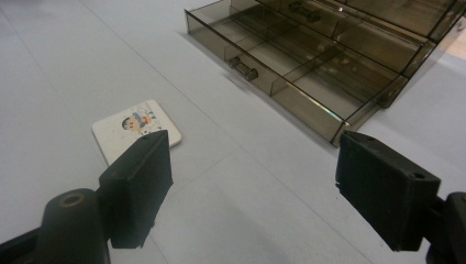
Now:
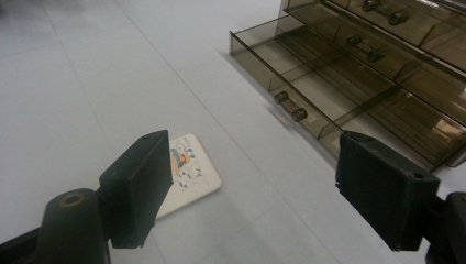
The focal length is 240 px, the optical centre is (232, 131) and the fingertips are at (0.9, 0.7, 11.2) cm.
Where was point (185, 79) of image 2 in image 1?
[145, 57]
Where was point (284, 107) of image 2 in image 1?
[237, 70]
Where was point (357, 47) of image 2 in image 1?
[299, 12]
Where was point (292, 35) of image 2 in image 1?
[247, 13]
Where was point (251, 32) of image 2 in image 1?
[205, 10]
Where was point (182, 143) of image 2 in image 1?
[144, 108]
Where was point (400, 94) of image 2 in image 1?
[343, 52]
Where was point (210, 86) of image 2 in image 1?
[170, 61]
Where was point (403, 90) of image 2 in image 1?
[345, 48]
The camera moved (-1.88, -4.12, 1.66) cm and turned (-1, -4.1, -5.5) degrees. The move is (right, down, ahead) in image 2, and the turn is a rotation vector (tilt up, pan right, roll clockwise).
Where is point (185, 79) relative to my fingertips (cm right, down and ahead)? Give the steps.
Same point in image 1: (145, 57)
Lens distortion: small
Without the rotation = (145, 57) rotated by (1, 4.1, 5.5) degrees = (171, 47)
Parallax in y = 47 - 79 = -32 px
Pixels from centre = 47 - 131 = -84 px
Depth = (focal length × move down - pixels from centre × move ahead) / parallax = (240 × (-4.12) - (-84) × 1.66) / (-32) = (-988.8 - (-139.44)) / (-32) = -849.36 / (-32) = 26.5 cm
Right of the camera = (x - centre x) × depth / focal length = (185 - 232) × 26.5 / 240 = -5.2 cm
Down from the camera = (y - centre y) × depth / focal length = (79 - 131) × 26.5 / 240 = -5.7 cm
Offset = (right, down, depth) - fingertips = (-5.2, -5.7, 26.5) - (0.9, 0.7, 11.2) = (-6.1, -6.4, 15.3) cm
Would closing now pinch that exact spot? no
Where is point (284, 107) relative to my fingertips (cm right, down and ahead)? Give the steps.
Same point in image 1: (237, 70)
Lens distortion: small
Without the rotation = (237, 70) rotated by (1, 4.1, 5.5) degrees = (260, 67)
Parallax in y = 67 - 107 = -40 px
Pixels from centre = 67 - 131 = -64 px
Depth = (focal length × move down - pixels from centre × move ahead) / parallax = (240 × (-4.12) - (-64) × 1.66) / (-40) = (-988.8 - (-106.24)) / (-40) = -882.56 / (-40) = 22.1 cm
Right of the camera = (x - centre x) × depth / focal length = (284 - 232) × 22.1 / 240 = 4.8 cm
Down from the camera = (y - centre y) × depth / focal length = (107 - 131) × 22.1 / 240 = -2.2 cm
Offset = (right, down, depth) - fingertips = (4.8, -2.2, 22.1) - (0.9, 0.7, 11.2) = (3.9, -2.9, 10.9) cm
Would closing now pinch that exact spot? no
